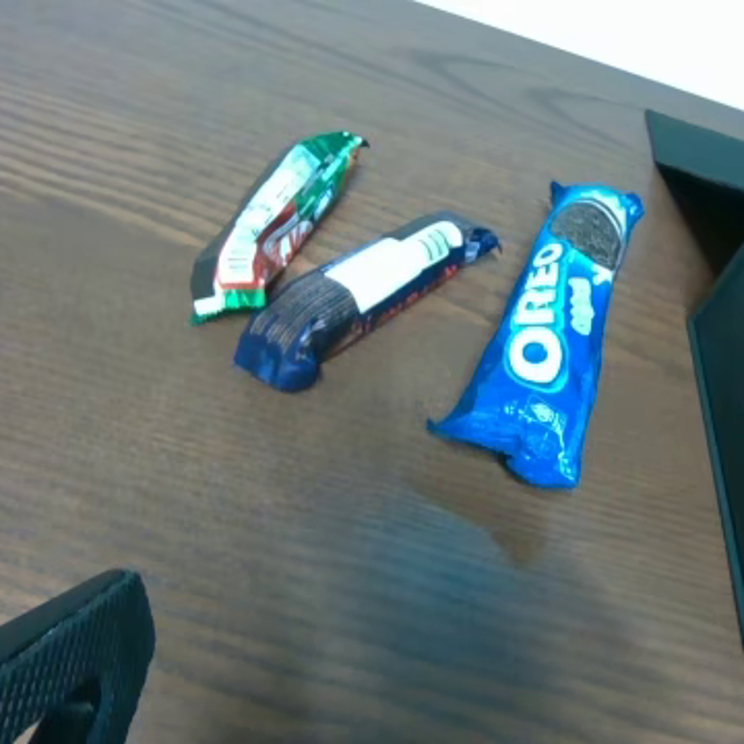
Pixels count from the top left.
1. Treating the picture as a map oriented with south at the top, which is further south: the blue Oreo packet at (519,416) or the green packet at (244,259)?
The green packet
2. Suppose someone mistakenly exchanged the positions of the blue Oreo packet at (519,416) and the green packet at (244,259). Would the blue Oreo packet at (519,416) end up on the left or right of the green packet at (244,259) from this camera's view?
Left
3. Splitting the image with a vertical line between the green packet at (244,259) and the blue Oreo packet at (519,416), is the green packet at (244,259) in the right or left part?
Left
